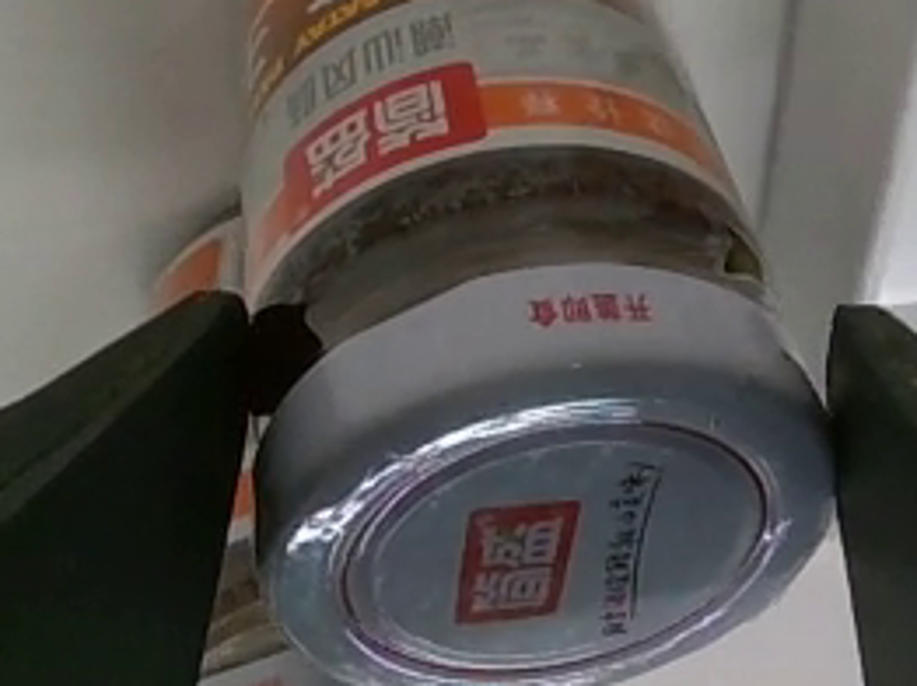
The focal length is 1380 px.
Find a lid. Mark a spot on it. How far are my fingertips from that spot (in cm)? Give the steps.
Where the fingertips would meet: at (536, 332), depth ≈ 14.9 cm
Lid: at (554, 477), depth ≈ 12.7 cm
Forward = object depth - fingertip depth = 12.7 - 14.9 = -2.2 cm
Right of the fingertips ≈ 0.2 cm
Down from the fingertips ≈ 1.1 cm
Total distance = √(forward² + right² + down²) = √((-2.2)² + 0.2² + 1.1²) = 2.5 cm
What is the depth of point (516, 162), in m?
0.138
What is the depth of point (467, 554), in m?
0.132
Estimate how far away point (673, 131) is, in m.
0.151
